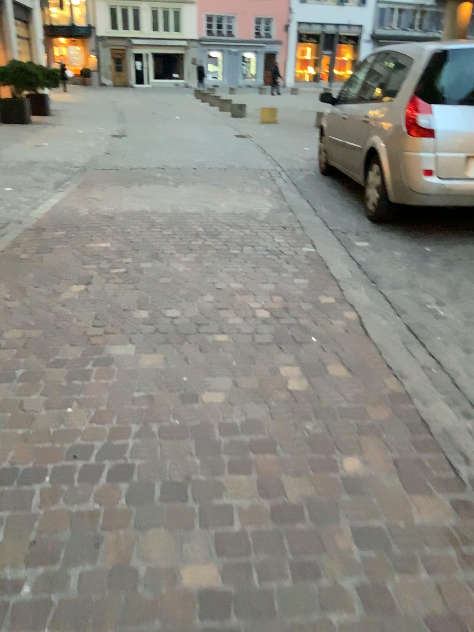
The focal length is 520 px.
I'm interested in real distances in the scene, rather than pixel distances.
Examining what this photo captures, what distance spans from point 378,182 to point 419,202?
0.57 meters

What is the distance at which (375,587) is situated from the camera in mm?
1419

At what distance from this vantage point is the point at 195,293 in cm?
331

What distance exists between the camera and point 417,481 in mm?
1826

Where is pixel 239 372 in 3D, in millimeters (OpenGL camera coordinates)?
(16, -300, -2459)

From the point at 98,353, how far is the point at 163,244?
1.85 metres

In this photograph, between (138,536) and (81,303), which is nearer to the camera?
(138,536)

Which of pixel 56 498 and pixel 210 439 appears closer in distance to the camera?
pixel 56 498

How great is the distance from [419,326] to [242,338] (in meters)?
1.06

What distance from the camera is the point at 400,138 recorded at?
4453 millimetres

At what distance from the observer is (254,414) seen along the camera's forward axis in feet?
7.06

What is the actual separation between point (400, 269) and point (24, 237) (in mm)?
3196

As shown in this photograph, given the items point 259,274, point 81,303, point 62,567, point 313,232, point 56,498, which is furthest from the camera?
point 313,232

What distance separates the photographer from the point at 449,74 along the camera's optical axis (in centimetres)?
425

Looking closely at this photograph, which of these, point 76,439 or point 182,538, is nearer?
point 182,538

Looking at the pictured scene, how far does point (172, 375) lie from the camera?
241cm

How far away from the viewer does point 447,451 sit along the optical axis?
1.99 m

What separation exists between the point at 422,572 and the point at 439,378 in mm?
1191

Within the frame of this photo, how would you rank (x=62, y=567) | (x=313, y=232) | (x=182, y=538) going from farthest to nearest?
(x=313, y=232) > (x=182, y=538) > (x=62, y=567)

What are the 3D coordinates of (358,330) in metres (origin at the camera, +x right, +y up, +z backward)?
(0.68, -0.12, -2.92)

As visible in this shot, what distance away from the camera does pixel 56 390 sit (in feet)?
7.50

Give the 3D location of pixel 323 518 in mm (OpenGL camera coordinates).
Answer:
(275, -659, -1641)

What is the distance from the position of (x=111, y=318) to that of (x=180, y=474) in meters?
1.36
